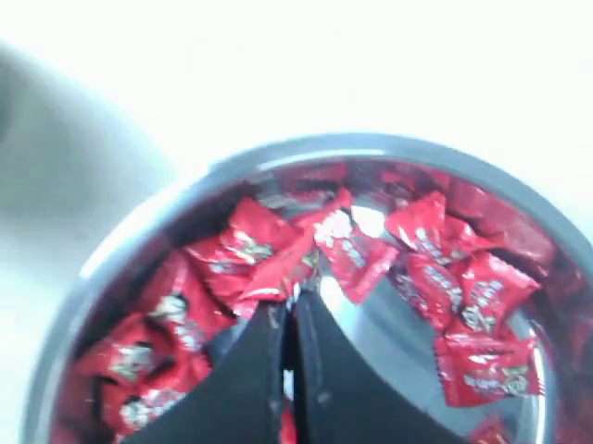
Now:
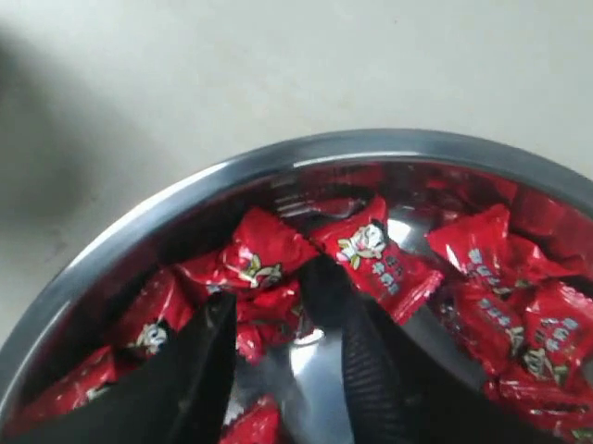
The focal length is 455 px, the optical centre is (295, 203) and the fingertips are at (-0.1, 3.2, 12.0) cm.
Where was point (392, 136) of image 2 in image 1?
[349, 138]
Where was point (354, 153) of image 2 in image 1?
[320, 153]
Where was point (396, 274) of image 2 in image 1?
[361, 251]
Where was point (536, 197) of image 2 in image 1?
[466, 186]
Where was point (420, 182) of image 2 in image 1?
[376, 176]
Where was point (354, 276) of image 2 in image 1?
[328, 254]
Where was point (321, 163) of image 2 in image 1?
[294, 162]
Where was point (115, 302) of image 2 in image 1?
[136, 282]
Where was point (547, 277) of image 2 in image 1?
[476, 249]
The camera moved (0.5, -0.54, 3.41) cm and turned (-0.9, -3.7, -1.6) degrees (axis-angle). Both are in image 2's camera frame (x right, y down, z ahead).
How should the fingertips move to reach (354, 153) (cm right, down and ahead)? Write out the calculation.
In image 1: (320, 153)
Lens distortion: small
With the camera's turn undone = (320, 153) rotated by (0.9, 3.7, 1.6) degrees = (351, 147)
Parallax in y = 147 - 153 = -6 px, too small to triangulate
Depth by eye ~ 11.5 cm
Right of the camera = (x - centre x) * depth / focal length = (354 - 295) * 11.5 / 455 = 1.5 cm
Down from the camera = (y - centre y) * depth / focal length = (153 - 203) * 11.5 / 455 = -1.3 cm
From the fingertips = (right, down, depth) - fingertips = (1.5, -1.3, 11.5) - (-0.1, 3.2, 12.0) = (1.6, -4.5, -0.5) cm
Between the fingers? no
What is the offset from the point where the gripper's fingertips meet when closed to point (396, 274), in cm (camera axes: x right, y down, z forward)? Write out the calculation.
In image 1: (361, 251)
Lens distortion: small
With the camera's turn undone = (361, 251) rotated by (0.9, 3.7, 1.6) degrees = (390, 247)
Parallax in y = 247 - 274 = -27 px
Pixels from centre = 247 - 203 = 44 px
Depth = (focal length * move down - pixels from centre * move ahead) / parallax = (455 * (-0.54) - 44 * 3.41) / (-27) = (-245.7 - 150.04) / (-27) = -395.74 / (-27) = 14.7 cm
Right of the camera = (x - centre x) * depth / focal length = (396 - 295) * 14.7 / 455 = 3.3 cm
Down from the camera = (y - centre y) * depth / focal length = (274 - 203) * 14.7 / 455 = 2.3 cm
From the fingertips = (right, down, depth) - fingertips = (3.3, 2.3, 14.7) - (-0.1, 3.2, 12.0) = (3.4, -0.9, 2.7) cm
Between the fingers? no
